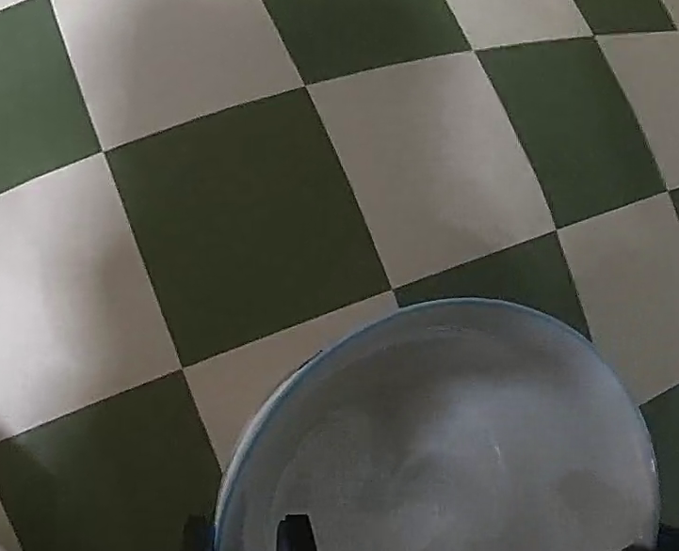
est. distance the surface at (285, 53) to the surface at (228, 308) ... 9.4cm
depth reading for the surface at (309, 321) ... 18.2cm
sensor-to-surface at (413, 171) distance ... 19.9cm
